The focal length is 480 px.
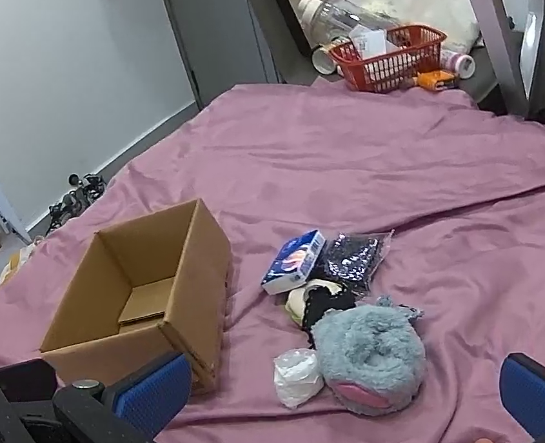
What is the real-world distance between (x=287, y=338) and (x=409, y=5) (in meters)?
0.880

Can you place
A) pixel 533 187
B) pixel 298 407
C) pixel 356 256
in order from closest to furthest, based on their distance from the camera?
1. pixel 298 407
2. pixel 356 256
3. pixel 533 187

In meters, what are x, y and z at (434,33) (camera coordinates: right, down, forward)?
(0.311, -0.380, 0.869)

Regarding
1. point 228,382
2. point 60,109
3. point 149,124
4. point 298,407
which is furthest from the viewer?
point 149,124

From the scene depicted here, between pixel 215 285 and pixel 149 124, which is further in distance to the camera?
pixel 149 124

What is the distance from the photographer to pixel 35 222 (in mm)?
1639

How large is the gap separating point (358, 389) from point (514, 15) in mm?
1039

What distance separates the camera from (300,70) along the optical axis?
3.483 feet

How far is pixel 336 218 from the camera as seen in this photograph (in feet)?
1.936

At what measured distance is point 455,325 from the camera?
41.1 centimetres

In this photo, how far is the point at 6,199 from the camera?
153.9 centimetres

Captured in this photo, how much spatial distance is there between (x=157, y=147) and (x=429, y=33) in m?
0.578

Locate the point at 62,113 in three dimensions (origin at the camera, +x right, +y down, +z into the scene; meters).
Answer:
(-0.778, -0.393, 1.623)

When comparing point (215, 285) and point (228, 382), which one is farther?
point (215, 285)

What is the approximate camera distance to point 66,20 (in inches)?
59.78

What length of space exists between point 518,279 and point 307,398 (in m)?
0.244

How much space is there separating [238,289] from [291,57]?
2.236ft

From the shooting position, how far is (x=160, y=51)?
186.7cm

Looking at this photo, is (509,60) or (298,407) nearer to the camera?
(298,407)

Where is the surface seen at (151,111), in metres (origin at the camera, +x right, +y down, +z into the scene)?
(-0.508, -0.454, 1.925)

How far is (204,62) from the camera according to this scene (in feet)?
6.241

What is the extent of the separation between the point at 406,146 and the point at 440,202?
142 millimetres

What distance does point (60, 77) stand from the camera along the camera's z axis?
1.574 meters
